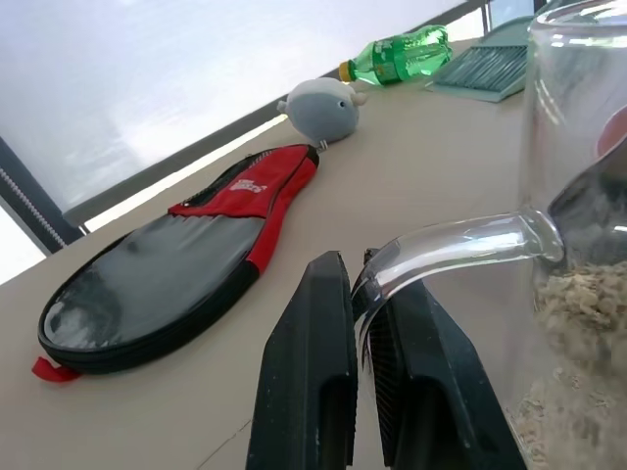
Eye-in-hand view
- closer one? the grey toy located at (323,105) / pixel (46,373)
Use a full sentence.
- Checking the grey toy located at (323,105) against pixel (46,373), the one with less depth is pixel (46,373).
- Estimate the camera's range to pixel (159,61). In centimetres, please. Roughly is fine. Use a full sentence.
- The distance between the lens and pixel (159,61) is 62 cm.
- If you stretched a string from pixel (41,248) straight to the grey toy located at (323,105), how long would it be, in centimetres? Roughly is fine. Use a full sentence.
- The real-world distance between pixel (41,248) and the grey toy located at (323,105) is approximately 51 cm.
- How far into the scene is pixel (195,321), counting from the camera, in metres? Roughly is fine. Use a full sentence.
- Pixel (195,321) has a depth from the camera of 0.23 m.
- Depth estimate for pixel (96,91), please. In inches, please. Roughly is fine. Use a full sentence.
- The distance between the lens and pixel (96,91) is 23 in.
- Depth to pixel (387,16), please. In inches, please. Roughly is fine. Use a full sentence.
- Pixel (387,16) appears at a camera distance of 34 in.
